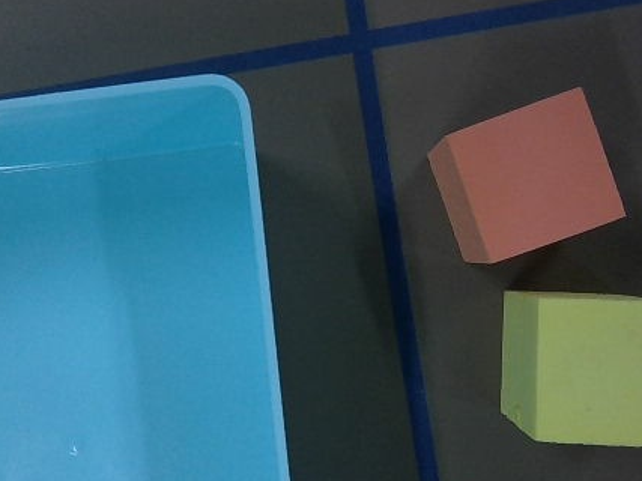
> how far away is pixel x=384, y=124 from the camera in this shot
Close to 0.382 meters.
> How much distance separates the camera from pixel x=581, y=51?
Its depth is about 0.382 meters.
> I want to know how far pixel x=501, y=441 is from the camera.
Pixel x=501, y=441 sits about 0.381 meters away.
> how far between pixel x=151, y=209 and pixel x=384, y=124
Estimated: 0.136 meters.
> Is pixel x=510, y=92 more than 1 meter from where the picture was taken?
No
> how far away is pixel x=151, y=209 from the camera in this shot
It's about 0.381 meters away.
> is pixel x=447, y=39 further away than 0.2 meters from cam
Yes
